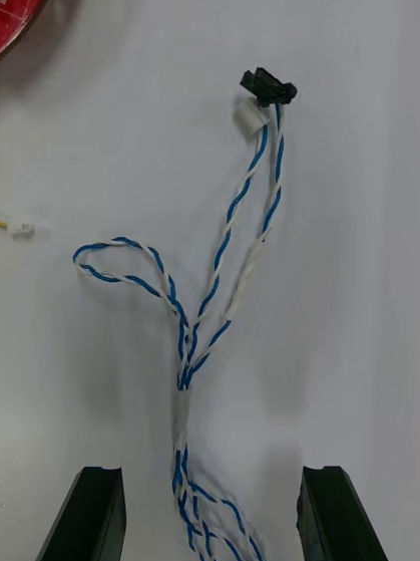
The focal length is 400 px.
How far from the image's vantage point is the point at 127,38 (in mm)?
103

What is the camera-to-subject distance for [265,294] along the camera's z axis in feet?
0.377

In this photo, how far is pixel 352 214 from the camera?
0.111 metres

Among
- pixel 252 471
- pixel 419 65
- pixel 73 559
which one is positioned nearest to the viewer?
pixel 73 559

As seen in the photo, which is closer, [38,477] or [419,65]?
[419,65]

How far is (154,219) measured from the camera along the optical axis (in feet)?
0.365

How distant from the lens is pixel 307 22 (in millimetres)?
102

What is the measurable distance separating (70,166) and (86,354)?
0.054 m

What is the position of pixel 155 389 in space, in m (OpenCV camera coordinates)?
(-0.016, 0.033, 0.120)

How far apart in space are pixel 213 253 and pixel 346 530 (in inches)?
2.88

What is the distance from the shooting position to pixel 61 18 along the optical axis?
0.336ft

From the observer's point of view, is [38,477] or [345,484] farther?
[38,477]

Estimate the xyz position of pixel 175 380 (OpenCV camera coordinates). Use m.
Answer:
(-0.010, 0.030, 0.120)

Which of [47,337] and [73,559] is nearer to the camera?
[73,559]

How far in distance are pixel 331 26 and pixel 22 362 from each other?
0.128m

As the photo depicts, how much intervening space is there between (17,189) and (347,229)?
0.093 m

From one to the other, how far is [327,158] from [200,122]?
3.6 centimetres

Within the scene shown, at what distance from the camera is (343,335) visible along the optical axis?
0.117 meters

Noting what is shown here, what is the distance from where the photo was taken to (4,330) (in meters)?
0.117

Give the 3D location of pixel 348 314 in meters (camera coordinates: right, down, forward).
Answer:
(0.041, 0.010, 0.116)

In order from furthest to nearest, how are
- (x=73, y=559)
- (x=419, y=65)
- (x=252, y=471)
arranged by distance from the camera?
(x=252, y=471)
(x=419, y=65)
(x=73, y=559)

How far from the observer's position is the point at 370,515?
0.127 metres

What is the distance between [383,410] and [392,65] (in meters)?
0.099
